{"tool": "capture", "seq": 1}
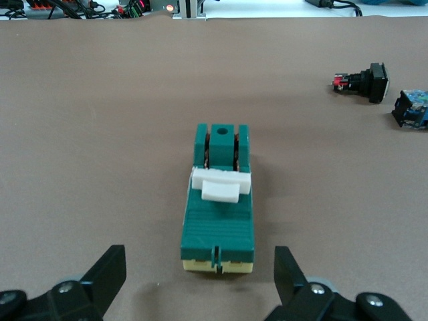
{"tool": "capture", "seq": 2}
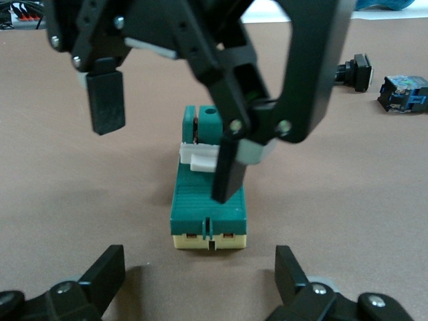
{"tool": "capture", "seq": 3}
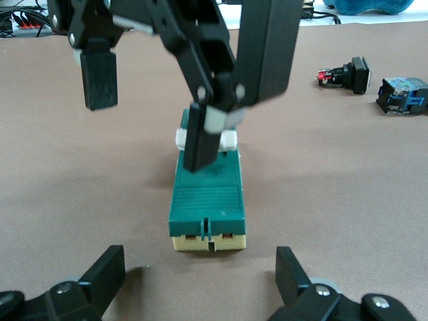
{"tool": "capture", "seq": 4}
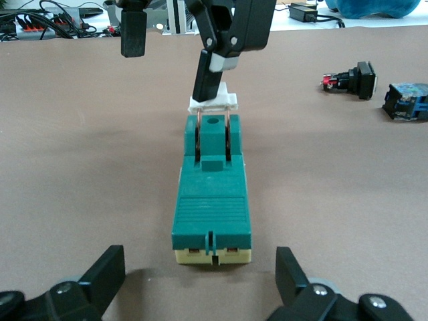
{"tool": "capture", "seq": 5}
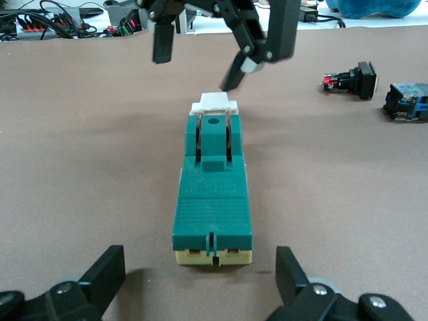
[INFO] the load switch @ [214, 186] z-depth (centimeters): 15.9
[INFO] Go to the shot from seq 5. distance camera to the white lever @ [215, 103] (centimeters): 21.3
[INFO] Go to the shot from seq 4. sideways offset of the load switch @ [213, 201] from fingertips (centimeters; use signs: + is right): 0.9
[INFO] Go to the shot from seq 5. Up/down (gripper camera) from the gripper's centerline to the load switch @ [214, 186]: up
